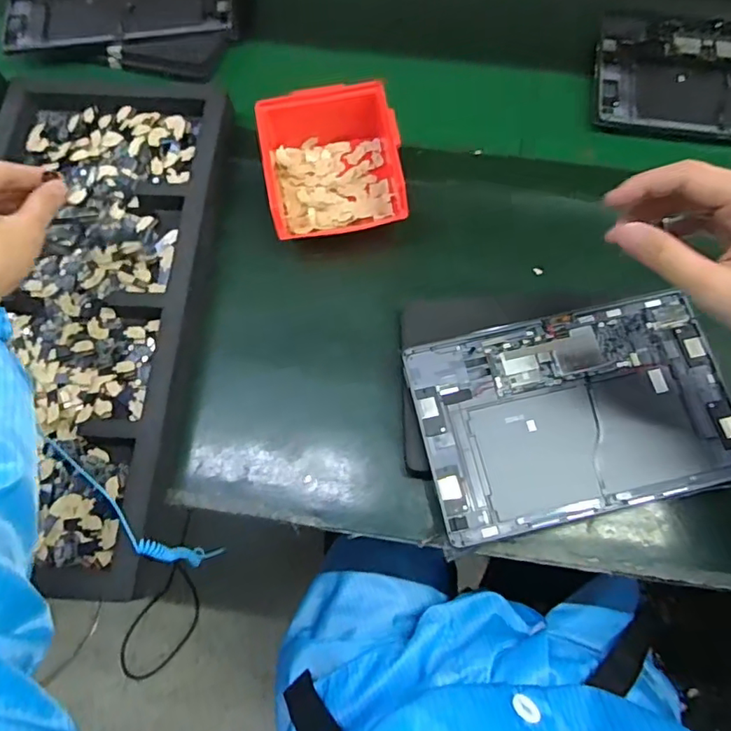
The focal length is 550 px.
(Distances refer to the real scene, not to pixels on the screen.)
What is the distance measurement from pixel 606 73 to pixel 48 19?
62.7 cm

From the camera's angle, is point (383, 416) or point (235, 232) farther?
point (235, 232)

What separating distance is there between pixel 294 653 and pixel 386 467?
0.257 m

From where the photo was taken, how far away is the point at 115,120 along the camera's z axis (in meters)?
0.580

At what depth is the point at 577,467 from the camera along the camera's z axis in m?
0.425

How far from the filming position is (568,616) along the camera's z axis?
0.504 metres

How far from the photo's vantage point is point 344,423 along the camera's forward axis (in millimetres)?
484

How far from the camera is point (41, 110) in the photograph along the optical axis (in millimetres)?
587

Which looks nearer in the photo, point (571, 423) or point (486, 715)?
point (486, 715)

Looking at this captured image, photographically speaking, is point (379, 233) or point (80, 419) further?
point (379, 233)

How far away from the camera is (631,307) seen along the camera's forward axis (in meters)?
0.469

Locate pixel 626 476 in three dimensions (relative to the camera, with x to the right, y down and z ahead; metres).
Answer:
(0.206, 0.088, 0.417)

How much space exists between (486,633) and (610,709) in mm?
157

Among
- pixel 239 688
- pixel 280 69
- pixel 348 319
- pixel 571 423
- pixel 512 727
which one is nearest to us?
pixel 512 727

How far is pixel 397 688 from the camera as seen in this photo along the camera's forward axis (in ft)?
1.560

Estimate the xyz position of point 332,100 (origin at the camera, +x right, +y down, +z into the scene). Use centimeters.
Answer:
(-3.1, -25.2, 53.4)

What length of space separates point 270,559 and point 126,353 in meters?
0.776

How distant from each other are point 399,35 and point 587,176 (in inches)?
22.16

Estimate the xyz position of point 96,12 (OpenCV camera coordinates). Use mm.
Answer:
(-307, -404, 660)

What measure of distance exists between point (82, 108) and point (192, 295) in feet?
0.855

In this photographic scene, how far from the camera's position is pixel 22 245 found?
40.3 centimetres

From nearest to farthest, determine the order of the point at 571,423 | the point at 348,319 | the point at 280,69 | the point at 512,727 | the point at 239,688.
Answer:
the point at 512,727
the point at 571,423
the point at 348,319
the point at 280,69
the point at 239,688

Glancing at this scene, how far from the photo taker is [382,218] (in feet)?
1.809
